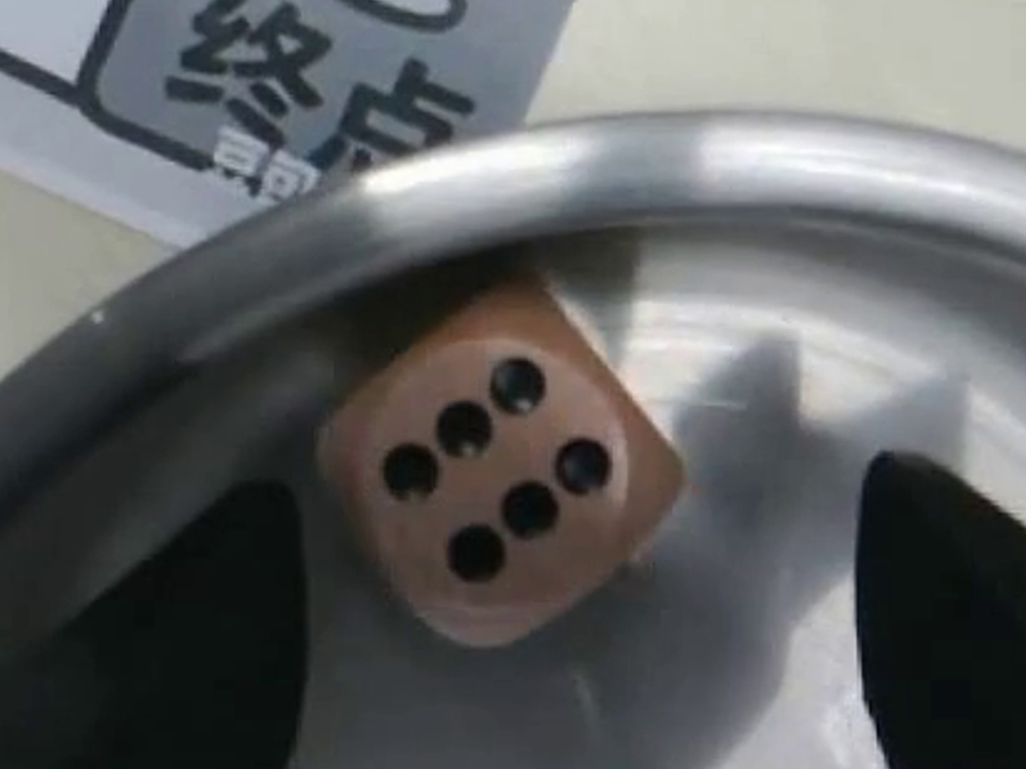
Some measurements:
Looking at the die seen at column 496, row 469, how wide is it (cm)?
Close to 2.9 cm.
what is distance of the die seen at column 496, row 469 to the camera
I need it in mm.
It's roughly 116 mm from the lens.
